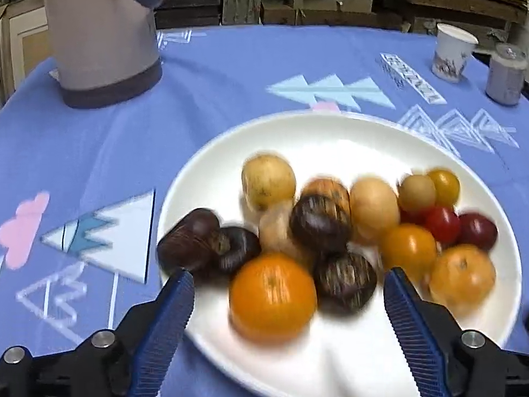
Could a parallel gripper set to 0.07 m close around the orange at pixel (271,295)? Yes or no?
yes

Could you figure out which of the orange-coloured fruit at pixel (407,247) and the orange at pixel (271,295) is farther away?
the orange-coloured fruit

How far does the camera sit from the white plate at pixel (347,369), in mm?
roughly 168 mm

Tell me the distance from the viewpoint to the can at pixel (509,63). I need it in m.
roughly 0.411 m

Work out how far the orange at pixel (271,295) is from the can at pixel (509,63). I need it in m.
roughly 0.497 m

